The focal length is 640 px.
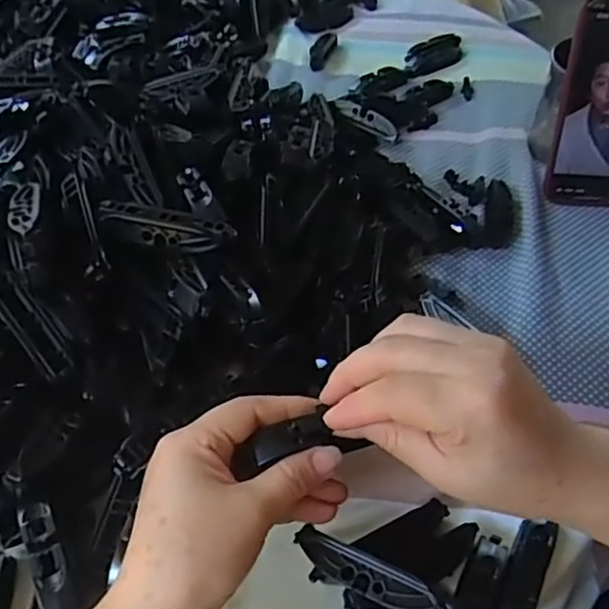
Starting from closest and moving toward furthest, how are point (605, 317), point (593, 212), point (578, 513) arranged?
point (578, 513)
point (605, 317)
point (593, 212)

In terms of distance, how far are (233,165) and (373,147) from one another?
0.780 feet

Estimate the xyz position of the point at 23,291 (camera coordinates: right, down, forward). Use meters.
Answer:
(-0.157, -0.006, 0.370)

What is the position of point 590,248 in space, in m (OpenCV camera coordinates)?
(0.231, -0.045, 0.509)

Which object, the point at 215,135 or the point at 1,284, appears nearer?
the point at 1,284

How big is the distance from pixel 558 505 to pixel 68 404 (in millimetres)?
260

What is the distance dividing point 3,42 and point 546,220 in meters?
0.544

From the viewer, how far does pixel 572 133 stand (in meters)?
0.547

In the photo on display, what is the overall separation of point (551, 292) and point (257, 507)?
1.011ft

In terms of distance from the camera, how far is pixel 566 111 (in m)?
0.540

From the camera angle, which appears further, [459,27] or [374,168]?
[459,27]

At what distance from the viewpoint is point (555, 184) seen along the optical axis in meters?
0.555

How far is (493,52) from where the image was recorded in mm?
755

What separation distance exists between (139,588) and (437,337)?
15.6 cm

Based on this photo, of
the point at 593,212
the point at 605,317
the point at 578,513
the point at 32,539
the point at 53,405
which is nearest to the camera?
the point at 578,513

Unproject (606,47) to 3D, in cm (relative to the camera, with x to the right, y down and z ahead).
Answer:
(23.9, -20.2, 50.8)

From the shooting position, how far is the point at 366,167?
0.502 meters

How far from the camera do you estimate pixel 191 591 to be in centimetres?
24.0

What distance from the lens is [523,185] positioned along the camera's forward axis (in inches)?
22.32

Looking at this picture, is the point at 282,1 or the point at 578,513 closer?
the point at 578,513

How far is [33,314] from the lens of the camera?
1.203 feet

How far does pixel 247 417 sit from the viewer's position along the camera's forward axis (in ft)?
0.957

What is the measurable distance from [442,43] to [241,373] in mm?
535
